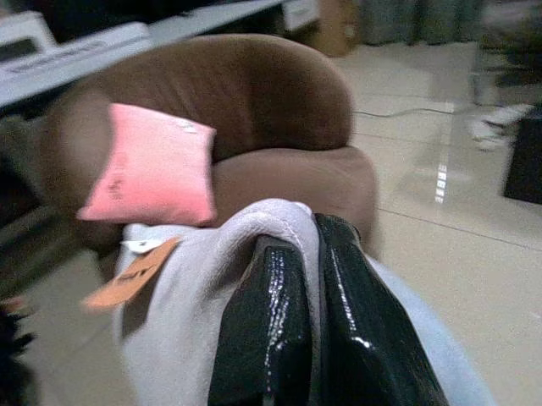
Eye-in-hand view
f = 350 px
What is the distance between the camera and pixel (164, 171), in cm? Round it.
I'd estimate 79 centimetres.

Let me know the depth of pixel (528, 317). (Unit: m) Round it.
0.84 metres.

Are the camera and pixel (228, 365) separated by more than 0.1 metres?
nope

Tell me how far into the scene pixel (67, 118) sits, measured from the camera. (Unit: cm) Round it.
Roughly 87 centimetres from the viewpoint.

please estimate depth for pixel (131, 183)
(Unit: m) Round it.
That's 0.76 metres.

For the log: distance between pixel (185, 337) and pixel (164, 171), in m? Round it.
Looks like 0.74 metres.

